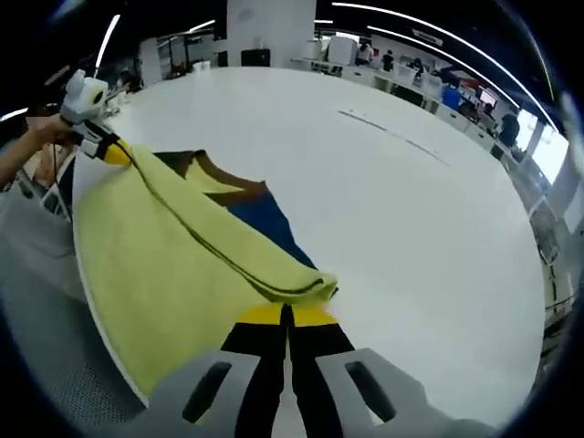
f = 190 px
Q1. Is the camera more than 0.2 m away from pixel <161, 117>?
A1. Yes.

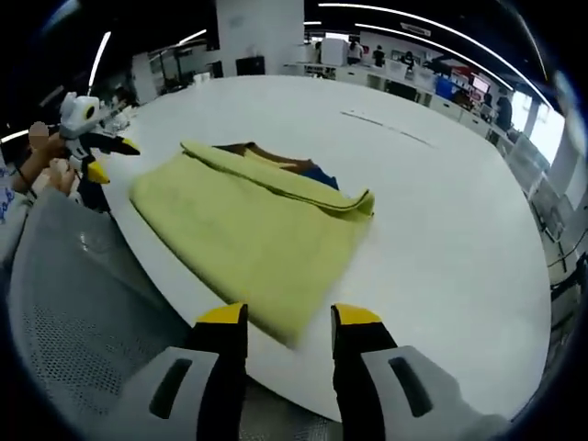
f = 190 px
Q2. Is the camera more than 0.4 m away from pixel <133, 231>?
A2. No.

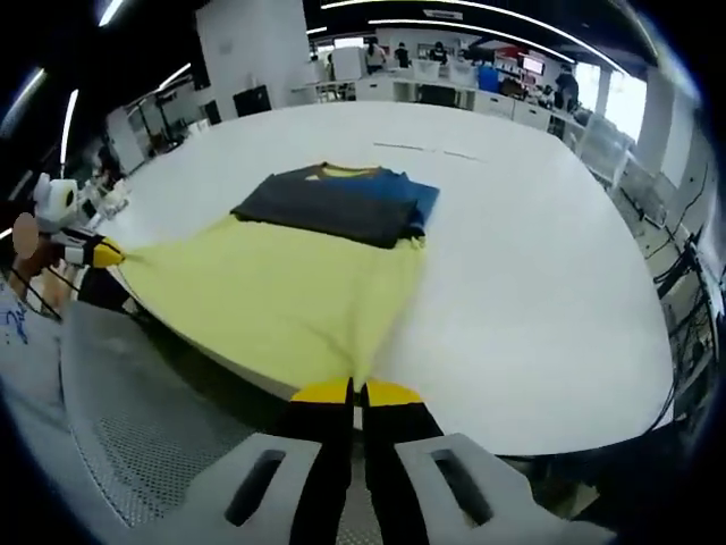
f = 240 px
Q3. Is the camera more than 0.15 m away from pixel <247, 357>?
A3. Yes.

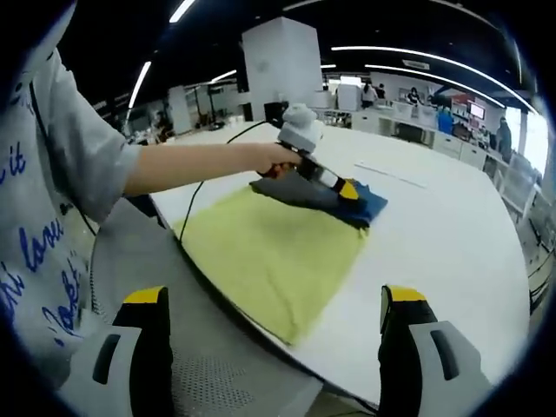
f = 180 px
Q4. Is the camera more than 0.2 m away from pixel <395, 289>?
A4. No.

